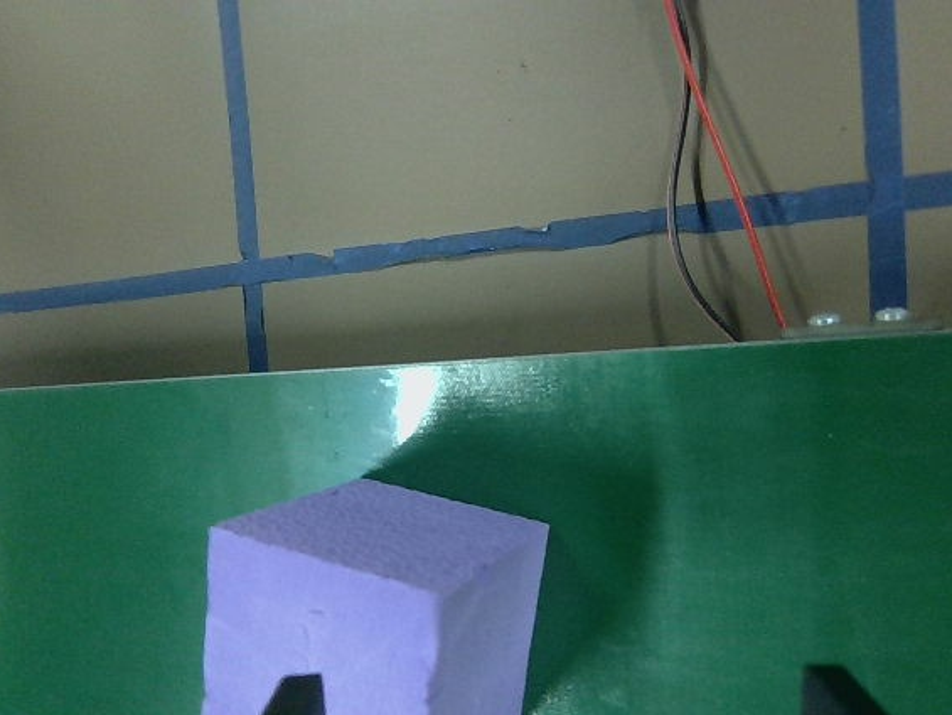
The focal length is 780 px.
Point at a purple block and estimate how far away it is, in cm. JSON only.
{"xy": [393, 591], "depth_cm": 16.8}
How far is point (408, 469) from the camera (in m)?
0.224
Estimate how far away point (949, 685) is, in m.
0.176
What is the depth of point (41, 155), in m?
0.364
